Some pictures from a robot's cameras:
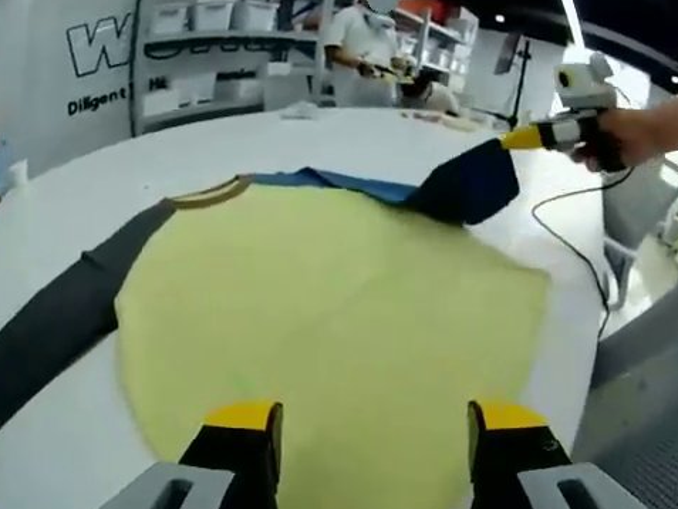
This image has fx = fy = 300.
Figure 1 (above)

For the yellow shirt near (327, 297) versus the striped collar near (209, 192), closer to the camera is the yellow shirt.
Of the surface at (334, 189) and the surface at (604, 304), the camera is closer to the surface at (604, 304).
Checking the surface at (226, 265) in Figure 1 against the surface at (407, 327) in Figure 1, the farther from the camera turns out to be the surface at (226, 265) in Figure 1.
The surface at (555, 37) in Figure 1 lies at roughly 329.5 centimetres from the camera.
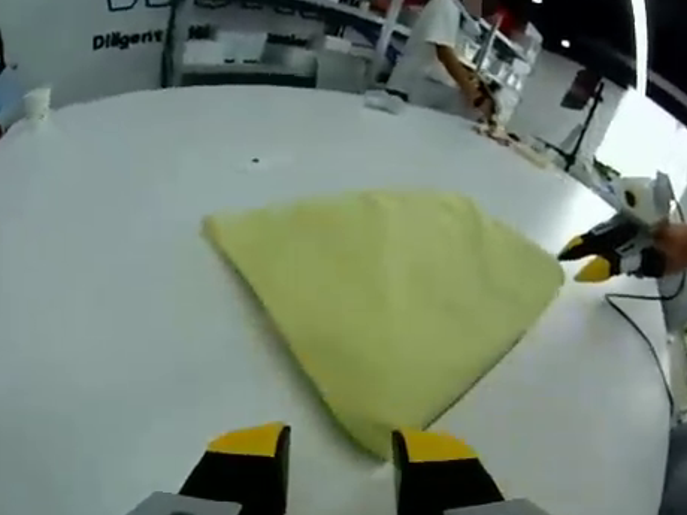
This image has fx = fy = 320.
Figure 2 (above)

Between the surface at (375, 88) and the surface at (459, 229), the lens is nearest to the surface at (459, 229).
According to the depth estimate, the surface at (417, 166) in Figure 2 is 52.1 centimetres from the camera.
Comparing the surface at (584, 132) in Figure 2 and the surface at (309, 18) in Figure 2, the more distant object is the surface at (309, 18) in Figure 2.
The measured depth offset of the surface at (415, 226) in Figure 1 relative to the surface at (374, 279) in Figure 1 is 8.8 centimetres.
